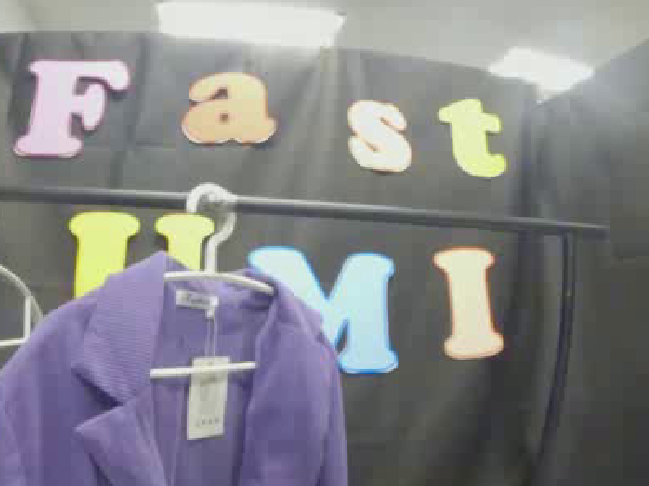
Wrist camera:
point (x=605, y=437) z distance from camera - 98.8 centimetres
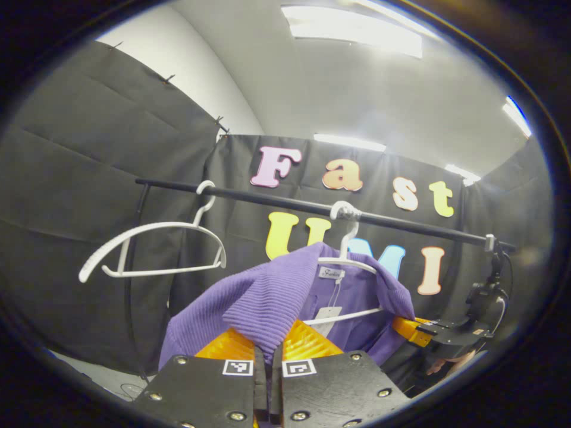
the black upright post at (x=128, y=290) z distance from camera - 33.5 centimetres
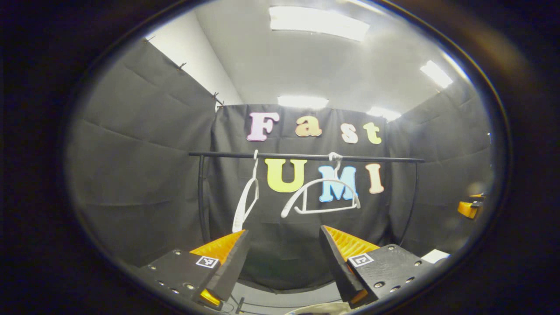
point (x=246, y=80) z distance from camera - 241.8 centimetres
